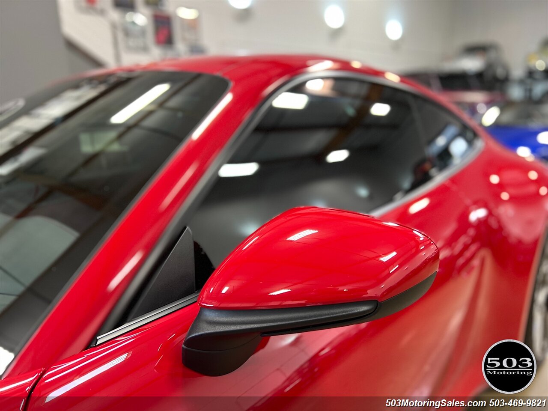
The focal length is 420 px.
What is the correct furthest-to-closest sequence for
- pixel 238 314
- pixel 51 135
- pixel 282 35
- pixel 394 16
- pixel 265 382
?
pixel 282 35, pixel 394 16, pixel 51 135, pixel 265 382, pixel 238 314

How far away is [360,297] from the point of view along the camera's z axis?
0.48m

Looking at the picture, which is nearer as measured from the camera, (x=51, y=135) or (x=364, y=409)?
(x=364, y=409)

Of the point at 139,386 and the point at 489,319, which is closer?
the point at 139,386

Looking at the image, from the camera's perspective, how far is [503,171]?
1.25 meters

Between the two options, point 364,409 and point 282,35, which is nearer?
point 364,409

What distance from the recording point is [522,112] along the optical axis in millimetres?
3871

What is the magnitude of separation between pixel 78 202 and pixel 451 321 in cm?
78

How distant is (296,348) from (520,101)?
14.3 feet

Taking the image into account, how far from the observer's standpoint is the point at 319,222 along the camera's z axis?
53cm

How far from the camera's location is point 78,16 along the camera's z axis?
307cm

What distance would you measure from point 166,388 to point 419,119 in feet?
3.38

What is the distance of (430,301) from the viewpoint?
0.84 metres

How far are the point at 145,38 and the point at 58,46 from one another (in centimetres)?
220

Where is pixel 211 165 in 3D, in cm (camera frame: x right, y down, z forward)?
(-11, -7, 71)

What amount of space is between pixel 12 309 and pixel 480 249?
0.95 meters

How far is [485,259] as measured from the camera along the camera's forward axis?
1.02 meters

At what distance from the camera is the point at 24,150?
0.86m

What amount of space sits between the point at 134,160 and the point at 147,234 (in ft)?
0.72

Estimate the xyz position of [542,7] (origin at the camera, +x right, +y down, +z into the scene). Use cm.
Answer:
(61, -45, 96)

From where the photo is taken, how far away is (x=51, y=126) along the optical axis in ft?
3.05

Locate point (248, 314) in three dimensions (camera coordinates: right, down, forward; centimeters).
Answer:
(-3, 12, 47)

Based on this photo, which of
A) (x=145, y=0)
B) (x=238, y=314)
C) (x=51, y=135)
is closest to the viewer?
(x=238, y=314)
